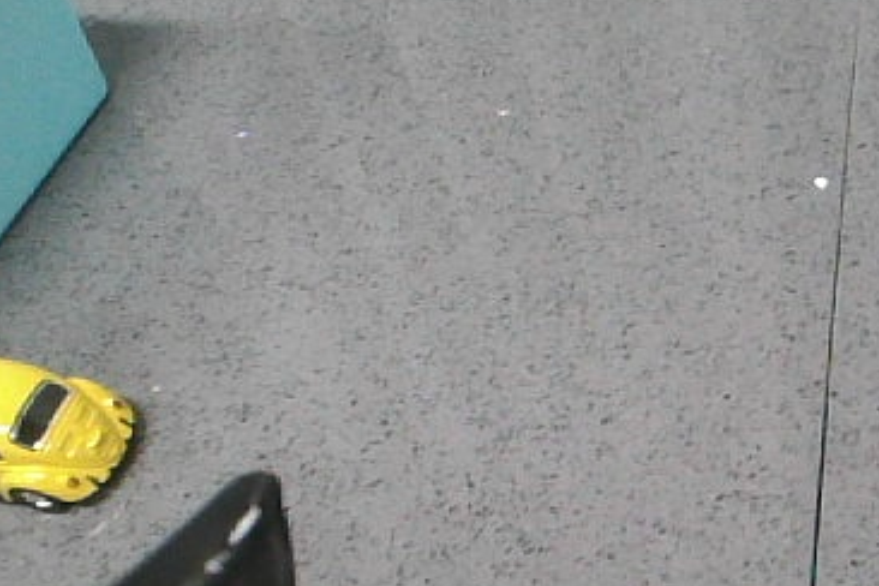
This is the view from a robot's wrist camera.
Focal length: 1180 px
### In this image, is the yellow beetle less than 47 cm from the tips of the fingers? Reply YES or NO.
YES

